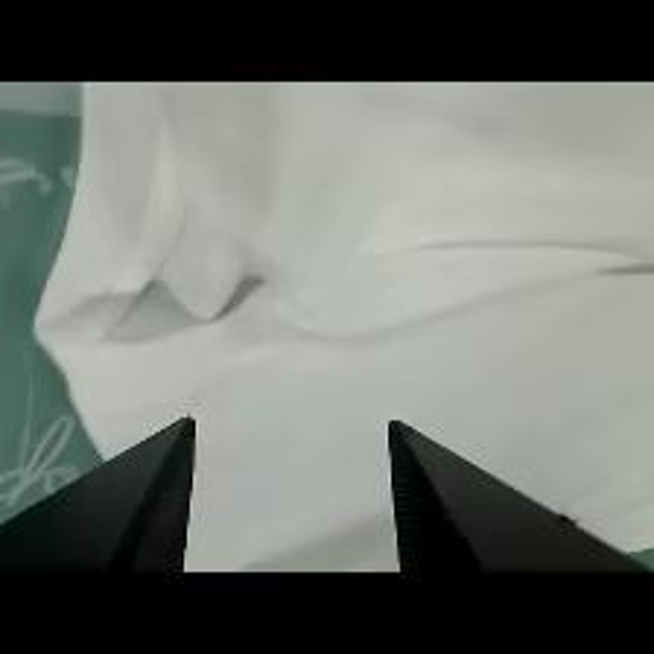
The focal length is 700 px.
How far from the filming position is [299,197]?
0.222 metres

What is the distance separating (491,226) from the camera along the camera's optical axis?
253 millimetres

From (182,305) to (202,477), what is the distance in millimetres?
84

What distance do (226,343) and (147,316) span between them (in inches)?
1.20

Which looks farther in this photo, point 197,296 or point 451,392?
point 451,392

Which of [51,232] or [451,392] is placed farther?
[451,392]

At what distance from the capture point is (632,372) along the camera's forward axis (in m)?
0.332

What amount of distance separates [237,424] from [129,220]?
97 mm

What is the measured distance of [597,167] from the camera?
25.2cm

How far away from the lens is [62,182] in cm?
19.6

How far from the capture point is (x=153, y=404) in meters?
0.255

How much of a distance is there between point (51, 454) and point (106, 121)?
124 millimetres

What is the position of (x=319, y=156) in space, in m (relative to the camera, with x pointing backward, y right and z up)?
(-0.216, 0.005, 0.056)

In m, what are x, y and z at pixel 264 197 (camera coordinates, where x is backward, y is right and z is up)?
(-0.218, -0.013, 0.044)

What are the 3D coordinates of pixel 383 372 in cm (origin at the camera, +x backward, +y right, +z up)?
(-28.1, 3.2, -1.4)

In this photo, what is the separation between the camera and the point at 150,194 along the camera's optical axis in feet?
0.676

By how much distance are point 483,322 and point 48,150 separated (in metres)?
0.174

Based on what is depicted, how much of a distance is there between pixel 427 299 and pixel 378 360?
3.1 centimetres

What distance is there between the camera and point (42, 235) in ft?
0.668

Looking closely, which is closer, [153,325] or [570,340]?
[153,325]

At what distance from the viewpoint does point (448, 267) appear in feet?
0.848
